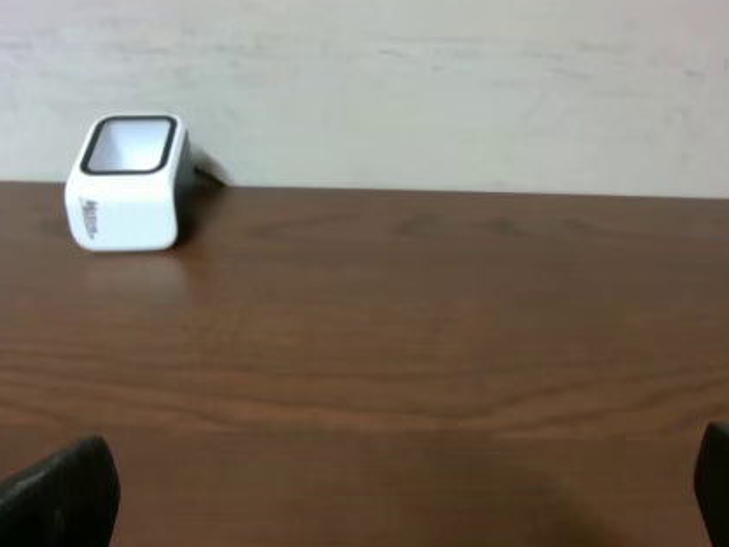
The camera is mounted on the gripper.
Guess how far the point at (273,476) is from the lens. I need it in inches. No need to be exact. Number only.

12

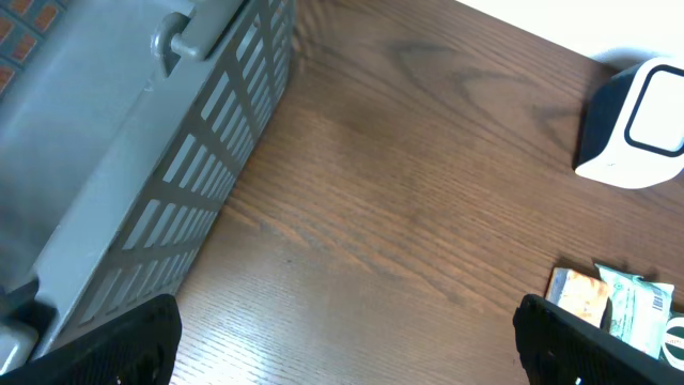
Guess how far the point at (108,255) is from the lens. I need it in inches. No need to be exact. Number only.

5

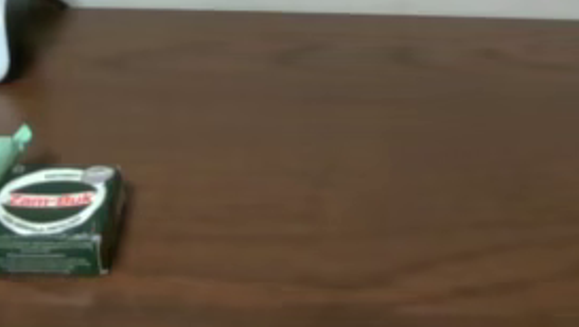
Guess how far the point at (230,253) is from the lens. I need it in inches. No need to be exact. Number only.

14

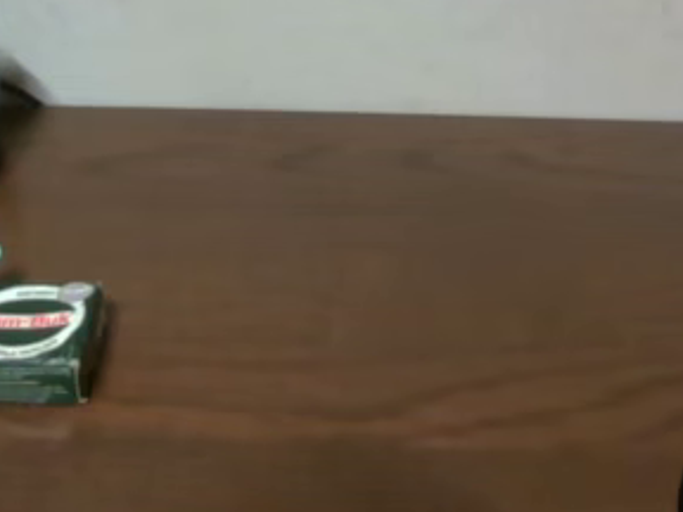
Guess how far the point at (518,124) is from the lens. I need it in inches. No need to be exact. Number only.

24

